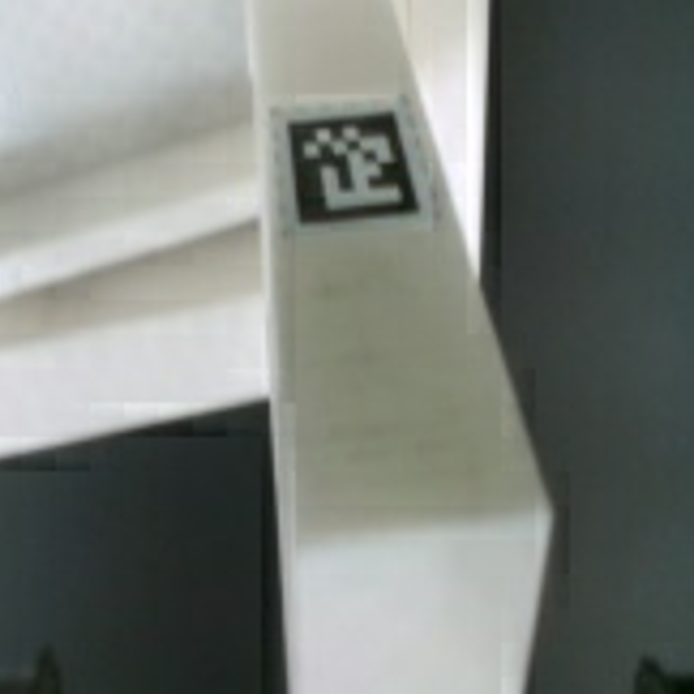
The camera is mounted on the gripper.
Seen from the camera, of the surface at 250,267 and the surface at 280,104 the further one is the surface at 250,267.
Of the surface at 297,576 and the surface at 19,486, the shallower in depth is the surface at 297,576.
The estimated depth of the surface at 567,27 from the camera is 21.8 centimeters.
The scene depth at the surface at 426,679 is 8.8 centimeters.
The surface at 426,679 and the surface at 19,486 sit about 19.9 centimeters from each other.
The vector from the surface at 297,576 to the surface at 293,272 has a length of 3.2 centimeters.
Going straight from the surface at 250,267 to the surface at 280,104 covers 7.1 centimeters.
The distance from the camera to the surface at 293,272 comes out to 10.4 centimeters.
